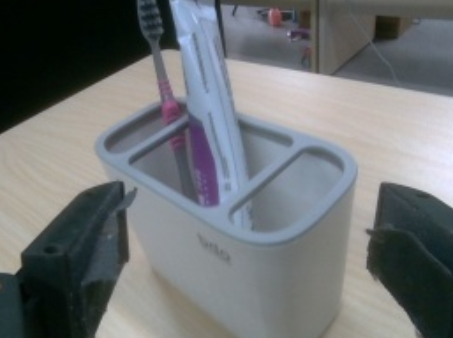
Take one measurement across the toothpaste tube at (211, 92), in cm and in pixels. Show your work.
Real size ≈ 2.4 cm
Edges: (188, 95), (230, 90)
Size in the image = √((230 - 188)² + (95 - 90)²) = 42 px
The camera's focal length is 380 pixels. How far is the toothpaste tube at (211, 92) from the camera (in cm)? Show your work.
Depth = focal length × real size / size in the image = 380 × 2.4 / 42 = 21.7 cm
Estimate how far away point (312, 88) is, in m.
0.47
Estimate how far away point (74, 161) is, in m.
0.44
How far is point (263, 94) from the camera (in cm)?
48.6
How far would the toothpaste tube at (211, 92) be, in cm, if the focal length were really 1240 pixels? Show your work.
Depth = focal length × real size / size in the image = 1240 × 2.4 / 42 = 70.9 cm
